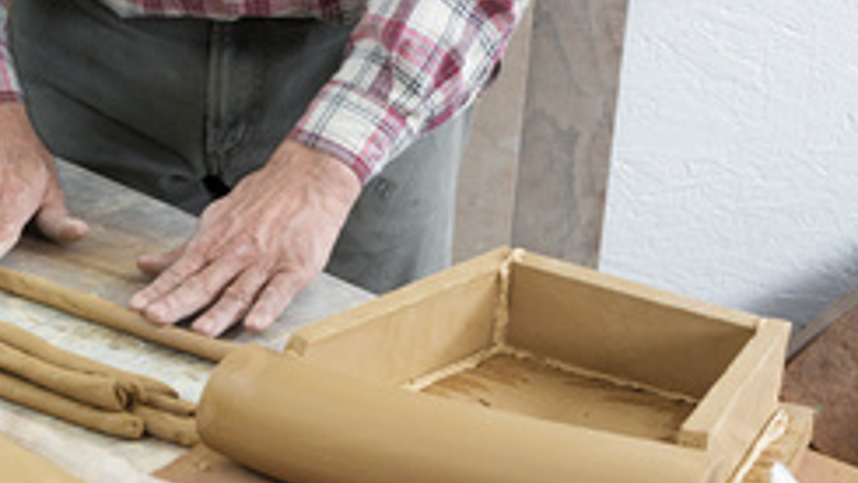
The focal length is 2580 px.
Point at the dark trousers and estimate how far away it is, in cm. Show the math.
Pixel: (218, 117)
Endpoints: (12, 26), (450, 218)
Span in the image = √((450 - 12)² + (218 - 26)²) = 478 px
Actual span ≈ 39.9 cm
Depth = focal length · actual span / span in the image = 2580 · 39.9 / 478 = 215.4 cm
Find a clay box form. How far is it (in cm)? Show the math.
Pixel: (527, 411)
Endpoints: (211, 390), (807, 439)
Span in the image = √((807 - 211)² + (439 - 390)²) = 598 px
Actual span ≈ 36.2 cm
Depth = focal length · actual span / span in the image = 2580 · 36.2 / 598 = 156.2 cm
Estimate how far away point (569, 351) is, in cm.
171.6
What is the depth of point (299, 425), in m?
1.554
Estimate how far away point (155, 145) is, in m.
2.175
